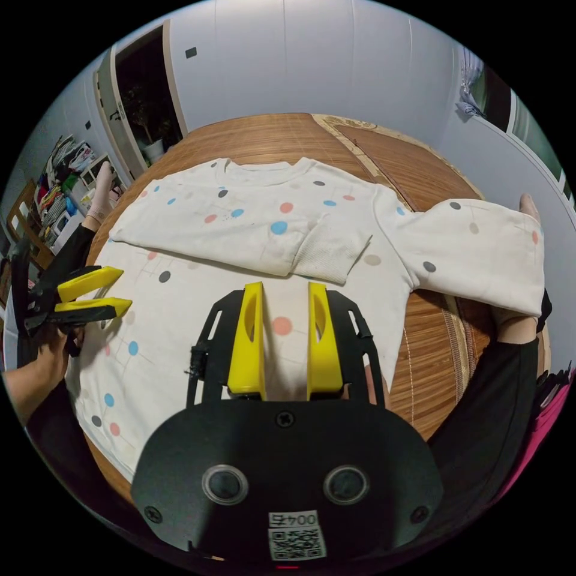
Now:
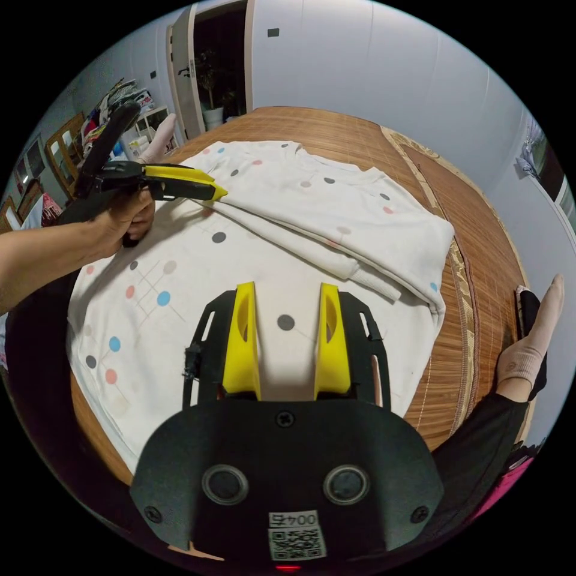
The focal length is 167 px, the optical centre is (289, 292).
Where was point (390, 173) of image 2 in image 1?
[324, 157]
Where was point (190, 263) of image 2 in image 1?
[146, 309]
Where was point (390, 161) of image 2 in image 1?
[323, 146]
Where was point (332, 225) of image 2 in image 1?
[262, 231]
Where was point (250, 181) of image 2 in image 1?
[184, 211]
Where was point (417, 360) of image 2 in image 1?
[390, 338]
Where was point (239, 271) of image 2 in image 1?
[188, 303]
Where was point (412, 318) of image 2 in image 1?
[371, 297]
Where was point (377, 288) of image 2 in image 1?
[324, 279]
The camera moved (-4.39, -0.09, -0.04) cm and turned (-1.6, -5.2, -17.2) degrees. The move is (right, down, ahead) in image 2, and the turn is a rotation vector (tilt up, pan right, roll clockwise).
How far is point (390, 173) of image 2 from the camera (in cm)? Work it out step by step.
Match in image 1: (324, 157)
Lens distortion: too large to triangulate
Depth ≈ 33.3 cm
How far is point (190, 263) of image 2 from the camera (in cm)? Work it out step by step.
Match in image 1: (146, 309)
Lens distortion: too large to triangulate
Depth ≈ 19.0 cm
